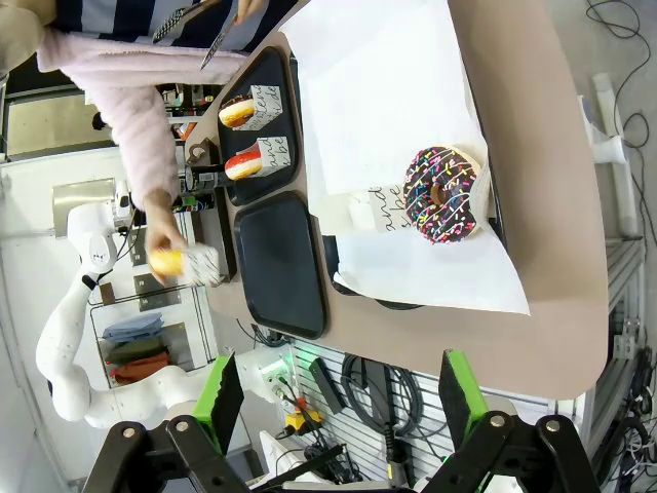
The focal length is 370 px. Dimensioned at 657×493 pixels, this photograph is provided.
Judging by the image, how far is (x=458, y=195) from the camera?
12.07 inches

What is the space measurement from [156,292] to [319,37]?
4162 mm

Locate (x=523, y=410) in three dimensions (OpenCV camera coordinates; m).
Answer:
(0.217, 0.178, 0.363)

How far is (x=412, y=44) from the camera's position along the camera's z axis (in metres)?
0.342

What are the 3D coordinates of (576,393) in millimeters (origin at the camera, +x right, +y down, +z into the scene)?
(232, 133, 285)

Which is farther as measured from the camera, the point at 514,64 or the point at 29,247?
the point at 29,247

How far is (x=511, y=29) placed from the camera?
272 millimetres

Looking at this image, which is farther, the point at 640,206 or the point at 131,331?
the point at 131,331

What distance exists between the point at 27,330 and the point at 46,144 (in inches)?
81.52

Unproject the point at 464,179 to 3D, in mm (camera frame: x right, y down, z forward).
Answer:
(111, -64, 299)

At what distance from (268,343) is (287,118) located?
68.6 centimetres

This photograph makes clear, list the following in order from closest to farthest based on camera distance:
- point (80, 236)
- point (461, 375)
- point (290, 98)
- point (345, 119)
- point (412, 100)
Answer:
point (461, 375), point (412, 100), point (345, 119), point (290, 98), point (80, 236)

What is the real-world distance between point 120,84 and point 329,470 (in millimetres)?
1042

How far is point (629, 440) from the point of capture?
0.611 meters

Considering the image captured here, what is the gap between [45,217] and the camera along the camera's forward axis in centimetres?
323.1

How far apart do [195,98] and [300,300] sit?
8.908ft

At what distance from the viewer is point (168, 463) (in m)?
0.087

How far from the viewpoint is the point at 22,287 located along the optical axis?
307.8cm

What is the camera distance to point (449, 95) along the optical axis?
317 millimetres

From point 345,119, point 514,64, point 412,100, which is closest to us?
point 514,64

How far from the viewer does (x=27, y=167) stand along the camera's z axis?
3067mm

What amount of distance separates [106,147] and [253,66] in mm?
3906

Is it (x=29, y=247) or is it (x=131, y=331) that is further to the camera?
(x=131, y=331)
